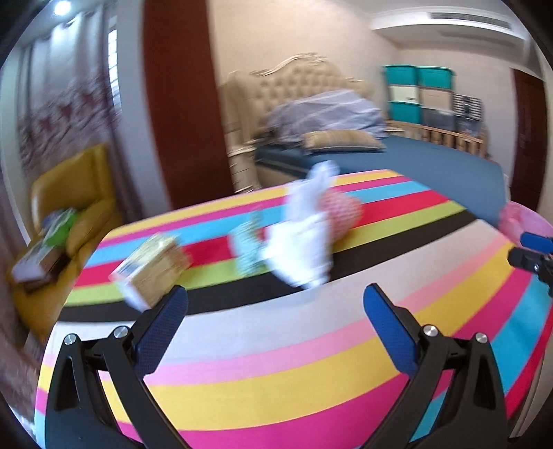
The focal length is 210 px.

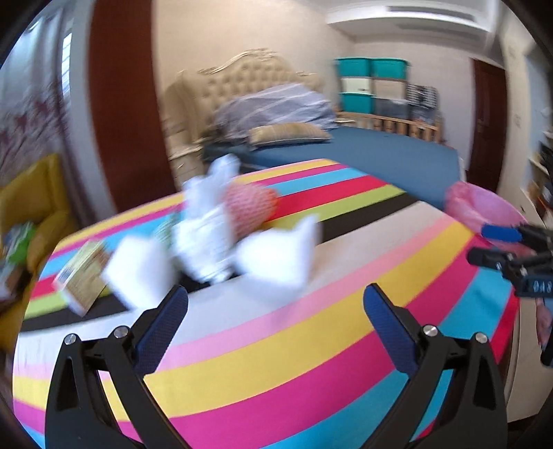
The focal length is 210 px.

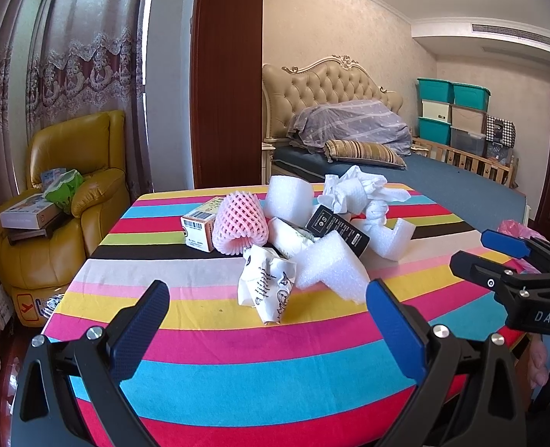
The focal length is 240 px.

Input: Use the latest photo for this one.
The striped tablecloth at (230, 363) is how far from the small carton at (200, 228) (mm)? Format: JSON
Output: {"value_mm": 211}
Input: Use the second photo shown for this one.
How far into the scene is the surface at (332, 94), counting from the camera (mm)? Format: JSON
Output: {"value_mm": 2932}
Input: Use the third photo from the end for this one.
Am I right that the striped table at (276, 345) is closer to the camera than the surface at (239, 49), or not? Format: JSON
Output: {"value": true}
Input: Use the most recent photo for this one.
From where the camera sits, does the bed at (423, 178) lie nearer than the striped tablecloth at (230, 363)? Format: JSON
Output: {"value": false}
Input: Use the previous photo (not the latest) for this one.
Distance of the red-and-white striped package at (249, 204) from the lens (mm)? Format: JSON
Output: {"value_mm": 257}
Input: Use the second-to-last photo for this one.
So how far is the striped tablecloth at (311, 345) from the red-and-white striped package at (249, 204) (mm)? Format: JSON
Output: {"value_mm": 173}
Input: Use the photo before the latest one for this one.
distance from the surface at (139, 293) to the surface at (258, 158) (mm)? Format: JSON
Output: {"value_mm": 1218}
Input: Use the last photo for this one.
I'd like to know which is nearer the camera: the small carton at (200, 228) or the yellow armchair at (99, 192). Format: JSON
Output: {"value": "small carton"}
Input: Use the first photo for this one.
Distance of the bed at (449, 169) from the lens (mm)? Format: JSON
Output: {"value_mm": 910}
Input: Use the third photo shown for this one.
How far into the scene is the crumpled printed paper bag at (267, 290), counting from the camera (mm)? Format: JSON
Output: {"value_mm": 233}
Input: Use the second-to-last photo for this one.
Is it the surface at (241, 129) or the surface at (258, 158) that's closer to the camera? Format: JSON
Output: {"value": "surface at (258, 158)"}
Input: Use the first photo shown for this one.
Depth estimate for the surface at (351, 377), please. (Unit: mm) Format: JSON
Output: {"value_mm": 128}
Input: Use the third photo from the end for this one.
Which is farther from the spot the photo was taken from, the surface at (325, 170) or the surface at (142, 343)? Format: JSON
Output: {"value": "surface at (325, 170)"}
